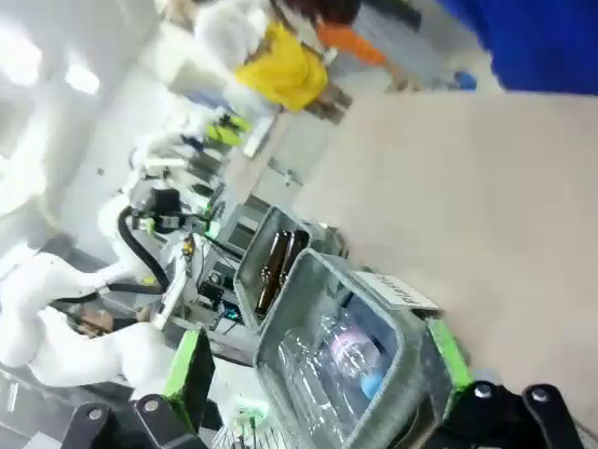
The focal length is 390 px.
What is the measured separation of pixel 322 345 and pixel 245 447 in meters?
0.52

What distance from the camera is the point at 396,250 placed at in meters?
0.58

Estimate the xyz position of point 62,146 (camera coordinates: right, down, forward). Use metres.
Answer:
(-2.553, -0.847, 3.647)

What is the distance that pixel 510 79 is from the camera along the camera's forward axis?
542mm

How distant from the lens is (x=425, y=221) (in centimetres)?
54.9

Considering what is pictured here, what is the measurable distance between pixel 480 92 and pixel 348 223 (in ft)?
1.14

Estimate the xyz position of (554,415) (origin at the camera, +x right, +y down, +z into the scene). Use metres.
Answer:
(0.070, 0.053, 0.083)

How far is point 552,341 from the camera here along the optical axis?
0.30 metres

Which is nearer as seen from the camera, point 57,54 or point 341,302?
point 341,302

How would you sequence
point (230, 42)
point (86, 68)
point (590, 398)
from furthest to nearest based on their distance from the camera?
point (86, 68) → point (230, 42) → point (590, 398)

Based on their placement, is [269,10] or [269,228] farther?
[269,10]

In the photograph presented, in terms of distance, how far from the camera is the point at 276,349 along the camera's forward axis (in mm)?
612

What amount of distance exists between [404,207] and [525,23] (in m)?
0.34

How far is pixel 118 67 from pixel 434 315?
4.95 meters

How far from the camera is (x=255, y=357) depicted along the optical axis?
606 millimetres

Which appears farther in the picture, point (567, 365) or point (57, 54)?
point (57, 54)

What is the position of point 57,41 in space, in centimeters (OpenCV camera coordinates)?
(-188.5, -142.9, 242.6)

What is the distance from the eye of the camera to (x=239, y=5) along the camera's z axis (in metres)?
2.08

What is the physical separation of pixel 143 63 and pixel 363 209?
5.07 meters

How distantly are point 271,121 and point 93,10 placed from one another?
6.559 ft

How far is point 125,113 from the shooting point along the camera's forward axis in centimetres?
480.5

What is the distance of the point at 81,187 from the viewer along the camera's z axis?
15.137 feet

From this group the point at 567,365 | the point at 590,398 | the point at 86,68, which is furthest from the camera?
the point at 86,68
